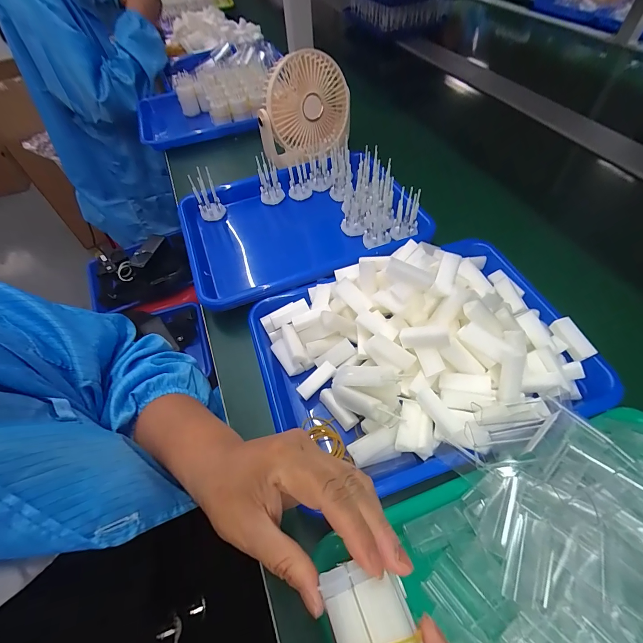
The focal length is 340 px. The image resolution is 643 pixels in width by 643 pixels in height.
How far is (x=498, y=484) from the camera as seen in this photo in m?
0.274

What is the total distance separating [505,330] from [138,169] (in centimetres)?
107.3

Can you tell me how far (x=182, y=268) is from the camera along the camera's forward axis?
3.059 feet

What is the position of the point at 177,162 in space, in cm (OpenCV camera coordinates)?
(-29.6, -32.7, 69.4)

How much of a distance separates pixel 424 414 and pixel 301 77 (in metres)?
0.550

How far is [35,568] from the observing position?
0.527ft

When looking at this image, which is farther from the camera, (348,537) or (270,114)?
(270,114)

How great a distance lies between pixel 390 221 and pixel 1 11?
0.887m

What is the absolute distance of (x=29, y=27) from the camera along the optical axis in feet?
2.219

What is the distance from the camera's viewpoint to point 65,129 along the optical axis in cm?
87.1

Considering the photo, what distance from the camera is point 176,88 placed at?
728 millimetres

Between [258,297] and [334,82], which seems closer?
[258,297]

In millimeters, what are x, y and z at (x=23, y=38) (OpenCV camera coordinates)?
(-607, -576, 684)

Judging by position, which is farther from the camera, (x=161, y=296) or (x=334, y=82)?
(x=161, y=296)

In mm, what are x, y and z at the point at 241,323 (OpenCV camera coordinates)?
(-103, 2, 431)

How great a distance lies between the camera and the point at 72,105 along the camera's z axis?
0.779m

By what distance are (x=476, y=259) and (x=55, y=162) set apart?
56.89 inches

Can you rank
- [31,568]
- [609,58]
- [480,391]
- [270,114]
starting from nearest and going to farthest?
[31,568], [480,391], [270,114], [609,58]

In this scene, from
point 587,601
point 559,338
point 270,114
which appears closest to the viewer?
point 587,601

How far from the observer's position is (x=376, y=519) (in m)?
0.177

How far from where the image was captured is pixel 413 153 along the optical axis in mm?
1046

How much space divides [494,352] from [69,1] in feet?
3.427

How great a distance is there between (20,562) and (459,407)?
0.315 m
